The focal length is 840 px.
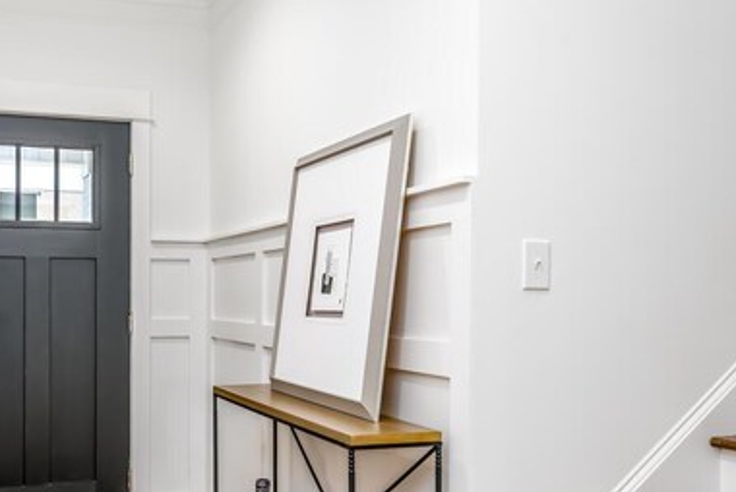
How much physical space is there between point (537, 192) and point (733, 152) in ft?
2.00

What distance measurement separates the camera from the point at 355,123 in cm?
262

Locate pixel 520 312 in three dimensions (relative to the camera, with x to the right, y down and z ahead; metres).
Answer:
(0.35, 0.16, 2.02)

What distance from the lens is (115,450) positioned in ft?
12.5

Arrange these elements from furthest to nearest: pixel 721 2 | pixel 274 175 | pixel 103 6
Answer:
pixel 103 6 → pixel 274 175 → pixel 721 2

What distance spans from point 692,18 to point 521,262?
81 cm

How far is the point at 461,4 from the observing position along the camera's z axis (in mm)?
2083

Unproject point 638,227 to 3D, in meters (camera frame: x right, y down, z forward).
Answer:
(0.66, -0.04, 2.17)

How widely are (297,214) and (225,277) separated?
1141mm

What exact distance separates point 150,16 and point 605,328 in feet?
9.25

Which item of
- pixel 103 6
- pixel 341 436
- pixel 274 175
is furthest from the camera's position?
pixel 103 6

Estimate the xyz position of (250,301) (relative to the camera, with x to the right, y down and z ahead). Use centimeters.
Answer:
(-50, 23, 352)

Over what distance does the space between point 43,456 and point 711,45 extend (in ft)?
10.2

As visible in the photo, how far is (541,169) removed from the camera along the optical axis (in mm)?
2068

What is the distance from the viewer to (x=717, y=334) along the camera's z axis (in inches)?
89.2

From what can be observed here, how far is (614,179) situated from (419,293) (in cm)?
55

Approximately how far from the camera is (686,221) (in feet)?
7.35

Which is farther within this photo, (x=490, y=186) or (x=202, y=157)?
(x=202, y=157)

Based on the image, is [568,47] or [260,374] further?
[260,374]

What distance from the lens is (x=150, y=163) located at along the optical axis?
157 inches

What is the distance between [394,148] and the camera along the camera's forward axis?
7.40 feet

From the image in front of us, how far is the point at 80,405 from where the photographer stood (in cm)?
376
